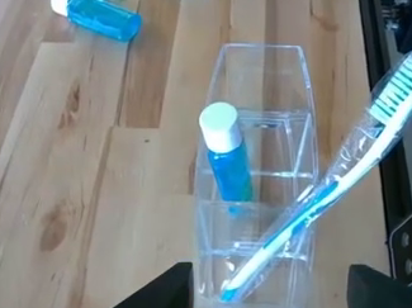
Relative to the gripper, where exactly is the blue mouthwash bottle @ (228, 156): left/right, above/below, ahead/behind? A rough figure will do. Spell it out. One centimetre to the left, zero centimetres up and fifteen centimetres forward.
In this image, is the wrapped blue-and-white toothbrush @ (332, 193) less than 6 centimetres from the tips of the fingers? No.
